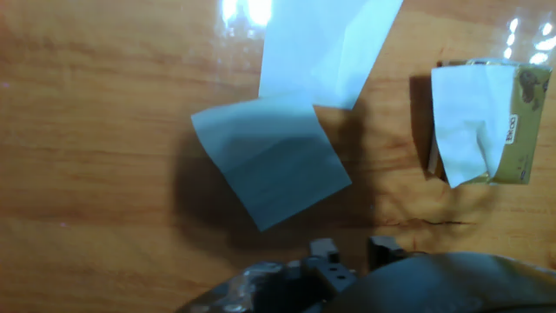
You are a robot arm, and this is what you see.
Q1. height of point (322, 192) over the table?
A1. ~0 mm.

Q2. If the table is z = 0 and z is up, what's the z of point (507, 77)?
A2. ~62 mm.

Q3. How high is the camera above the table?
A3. ~405 mm.

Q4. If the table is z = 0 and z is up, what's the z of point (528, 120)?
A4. ~59 mm.

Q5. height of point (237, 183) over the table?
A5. ~0 mm.

